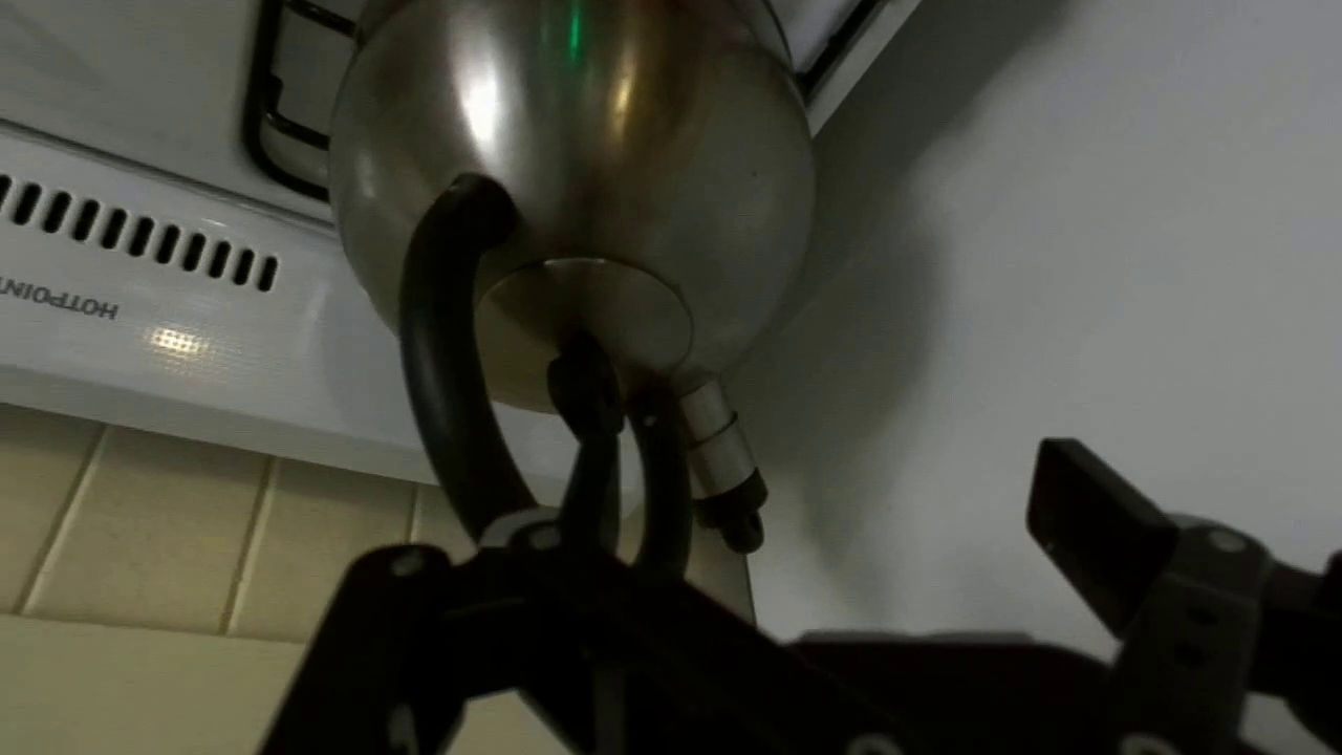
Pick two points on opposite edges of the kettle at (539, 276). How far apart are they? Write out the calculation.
Actual size ≈ 16.2 cm
Opposite edges: (358, 276), (794, 276)
Size in the image = 794 - 358 = 436 px
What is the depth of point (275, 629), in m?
0.40
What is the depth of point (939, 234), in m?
0.42
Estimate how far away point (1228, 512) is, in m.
0.28
